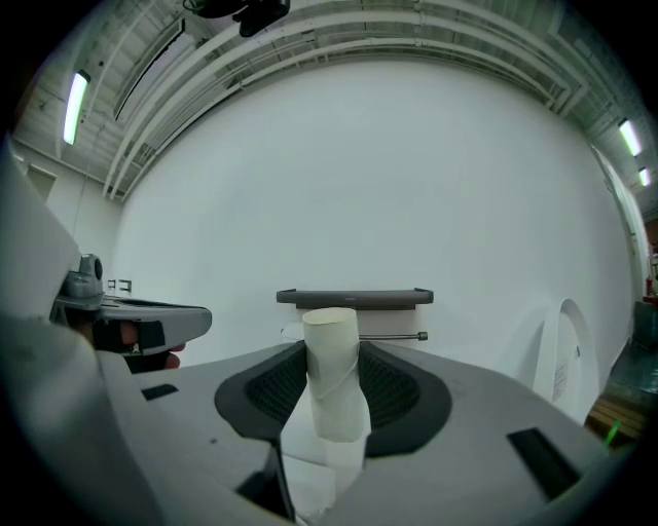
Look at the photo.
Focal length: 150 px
Can you tell how far the holder at (354,299) is from the camera?
a: 27 centimeters
b: 17 centimeters
c: 7 centimeters
d: 11 centimeters
a

how far between the spot at (387,203) and the holder at (354,299)
a: 29 centimeters
b: 50 centimeters
a

Need the farther of the spot at (459,242) and the spot at (240,187) from the camera.
a: the spot at (240,187)
b: the spot at (459,242)
a

How far do you reckon the spot at (442,315) is from the spot at (240,187)?
a: 23 centimeters
b: 43 centimeters
c: 81 centimeters
d: 151 centimeters
c

Determine the distance from the spot at (340,302) to the spot at (475,308).
a: 36 centimeters
b: 14 centimeters
c: 22 centimeters
d: 9 centimeters
a

What depth does the camera see the spot at (387,203) at?
a: 88 centimeters
b: 60 centimeters
c: 41 centimeters
c

